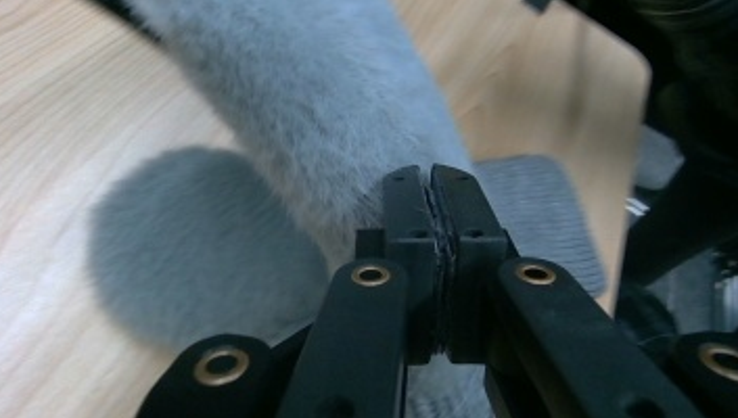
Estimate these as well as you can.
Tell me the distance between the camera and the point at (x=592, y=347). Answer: That's 5.5 cm.
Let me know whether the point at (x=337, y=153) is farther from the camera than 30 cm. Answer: nope
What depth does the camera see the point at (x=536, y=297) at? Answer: It's 6.6 cm away.
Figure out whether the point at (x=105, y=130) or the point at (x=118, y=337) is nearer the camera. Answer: The point at (x=118, y=337), it seems.
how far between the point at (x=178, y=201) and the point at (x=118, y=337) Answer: Around 6.1 cm.
